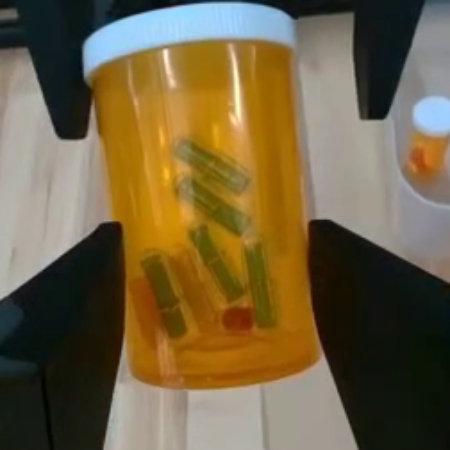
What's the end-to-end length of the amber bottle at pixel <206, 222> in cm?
6.7
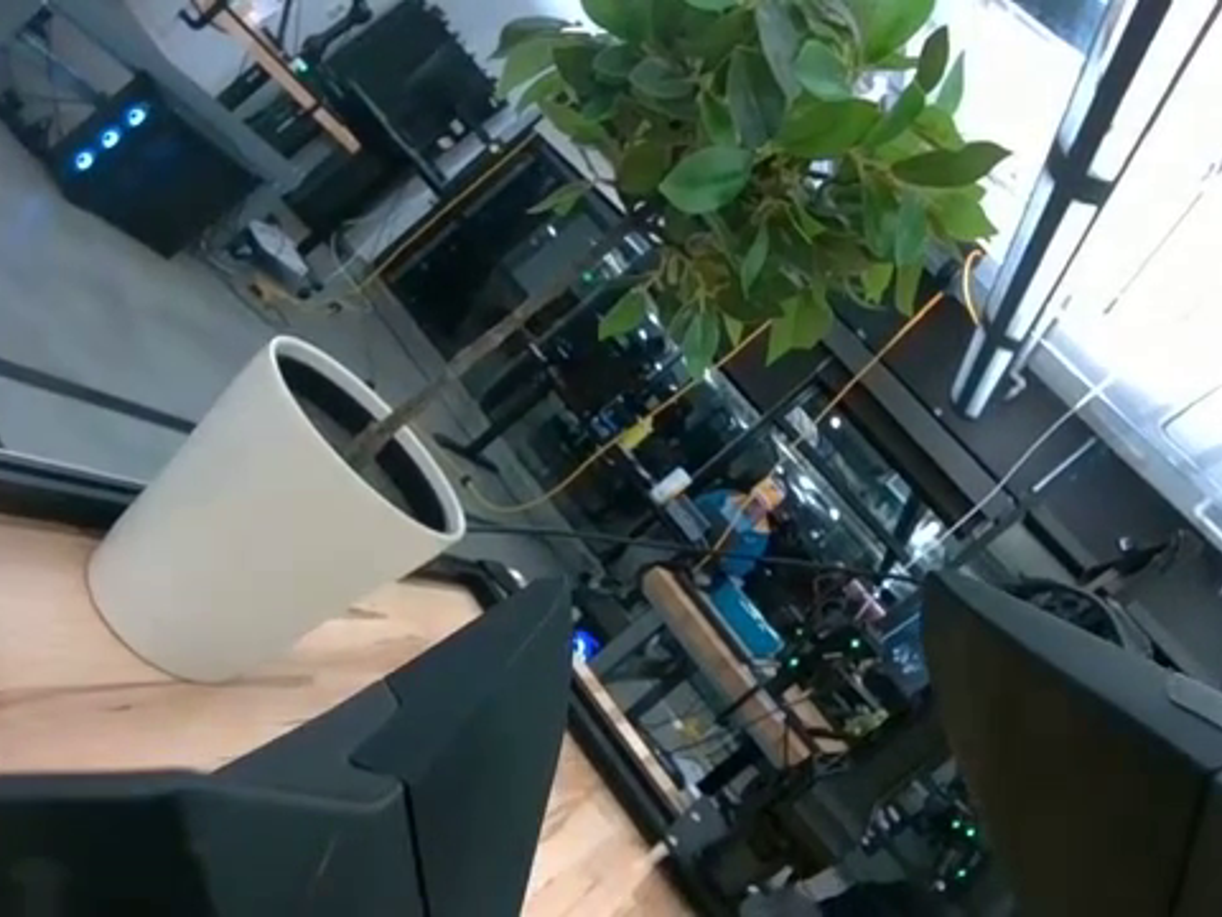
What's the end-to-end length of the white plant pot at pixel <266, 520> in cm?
16.1
